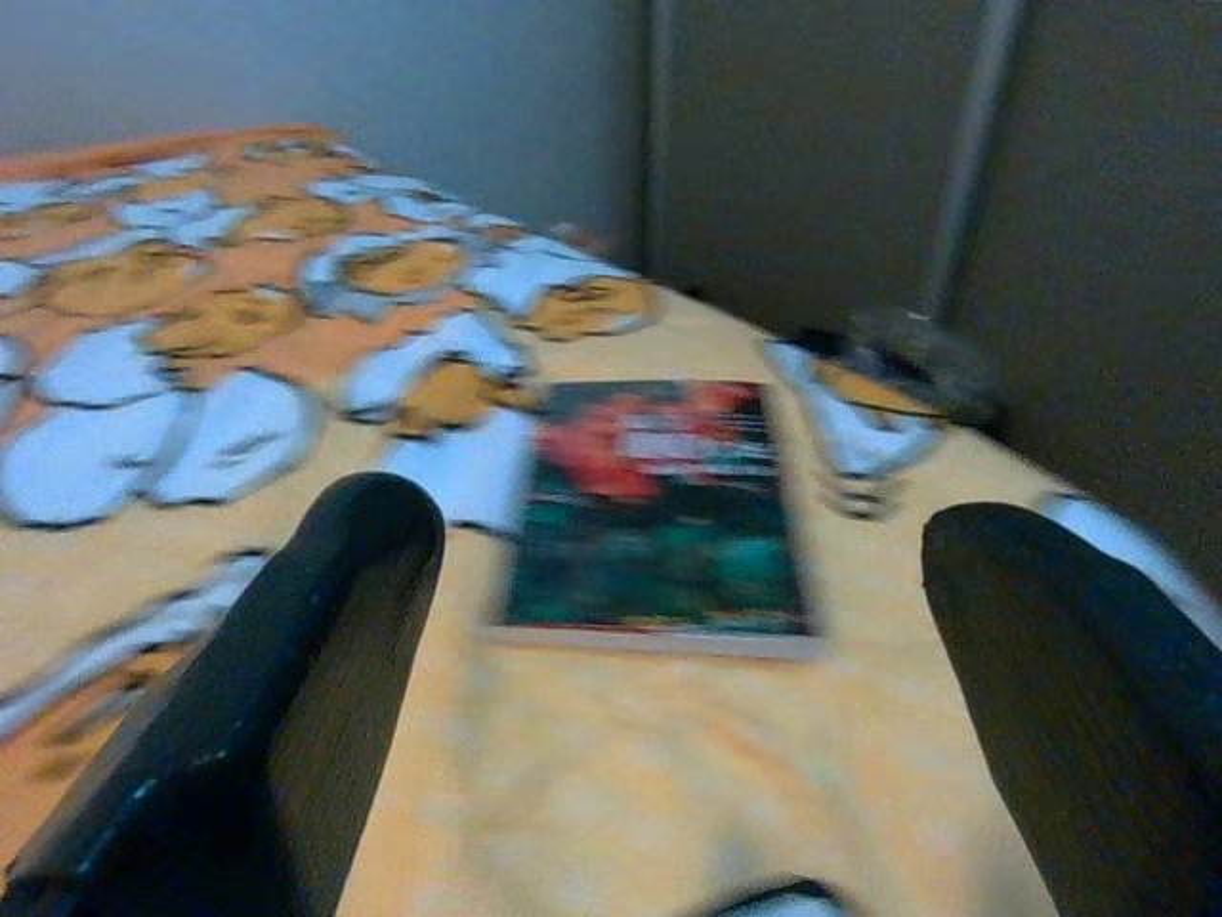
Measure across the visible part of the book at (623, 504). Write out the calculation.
Physical size ≈ 13.1 cm
Opposite edges: (524, 501), (785, 511)
Size in the image = sqrt((785 - 524)^2 + (511 - 501)^2) = 261 px
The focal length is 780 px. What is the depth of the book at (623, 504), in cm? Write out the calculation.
Distance = focal length * physical size / size in the image = 780 * 13.1 / 261 = 39.1 cm
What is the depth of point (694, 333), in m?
0.567
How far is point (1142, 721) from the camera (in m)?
0.063
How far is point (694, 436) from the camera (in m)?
0.437
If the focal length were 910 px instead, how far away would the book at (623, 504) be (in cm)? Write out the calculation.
Distance = focal length * physical size / size in the image = 910 * 13.1 / 261 = 45.7 cm
